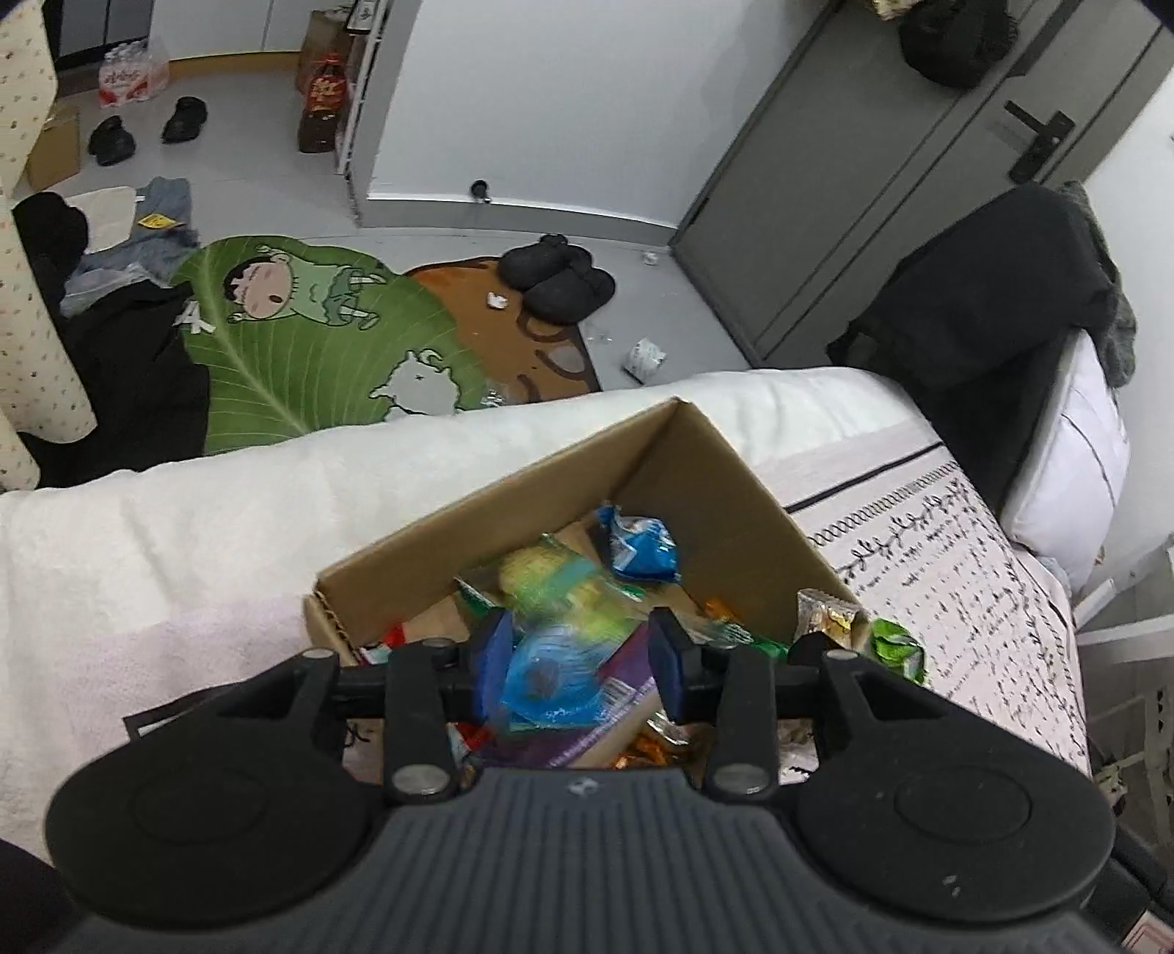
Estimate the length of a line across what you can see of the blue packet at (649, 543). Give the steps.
Actual span ≈ 3.5 cm
Endpoints: (608, 548), (674, 541)
Span in the image = √((674 − 608)² + (548 − 541)²) = 66 px
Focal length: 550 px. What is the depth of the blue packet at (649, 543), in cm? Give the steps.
Distance = focal length × actual span ÷ span in the image = 550 × 3.5 ÷ 66 = 29.2 cm
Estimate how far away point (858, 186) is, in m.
0.977
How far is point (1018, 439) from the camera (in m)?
0.472
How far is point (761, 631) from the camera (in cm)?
27.6
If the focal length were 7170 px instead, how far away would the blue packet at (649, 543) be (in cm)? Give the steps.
Distance = focal length × actual span ÷ span in the image = 7170 × 3.5 ÷ 66 = 380.2 cm
